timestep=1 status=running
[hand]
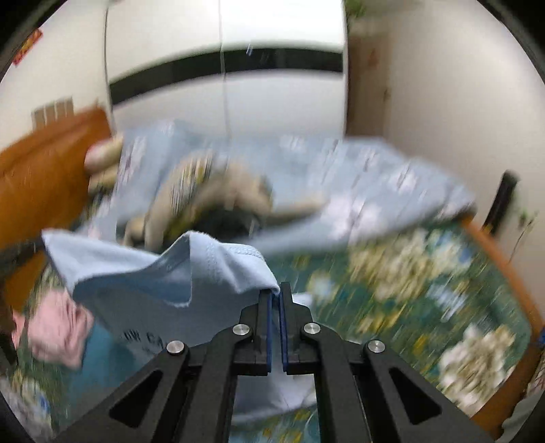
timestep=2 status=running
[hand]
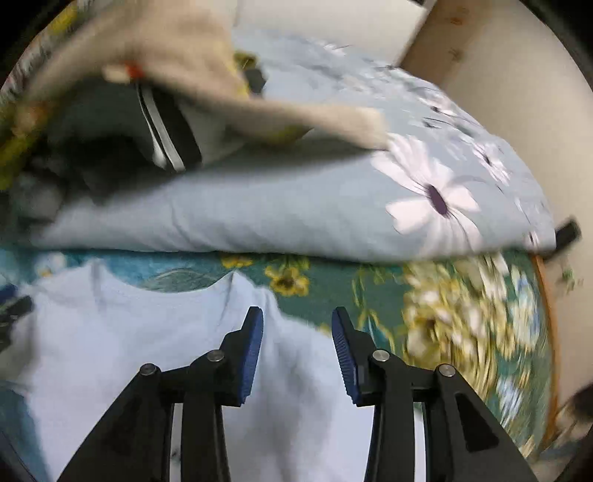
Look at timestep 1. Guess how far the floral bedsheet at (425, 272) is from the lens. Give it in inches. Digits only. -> 19.6
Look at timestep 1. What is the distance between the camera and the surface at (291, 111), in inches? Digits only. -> 62.9
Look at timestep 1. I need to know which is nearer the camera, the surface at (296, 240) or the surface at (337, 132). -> surface at (296, 240)
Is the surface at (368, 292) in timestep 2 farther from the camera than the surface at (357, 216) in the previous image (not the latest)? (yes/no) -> No.
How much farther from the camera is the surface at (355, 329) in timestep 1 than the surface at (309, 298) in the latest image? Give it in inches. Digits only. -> 7.2
